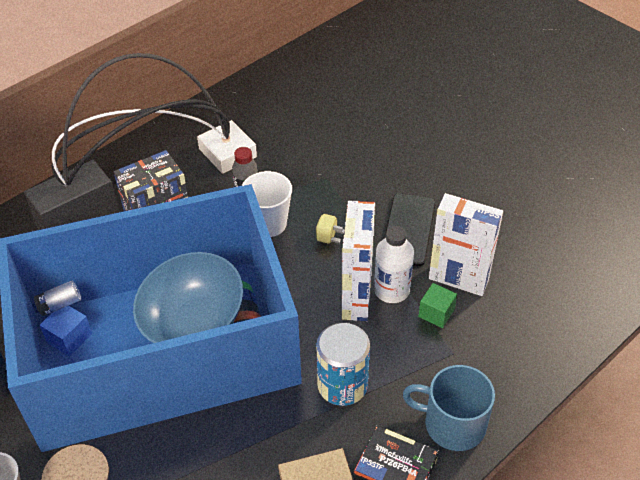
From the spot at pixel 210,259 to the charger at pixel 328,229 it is 0.23m.
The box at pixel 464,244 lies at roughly 1.36m from the camera.
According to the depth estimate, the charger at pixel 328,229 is 1.47m from the camera.
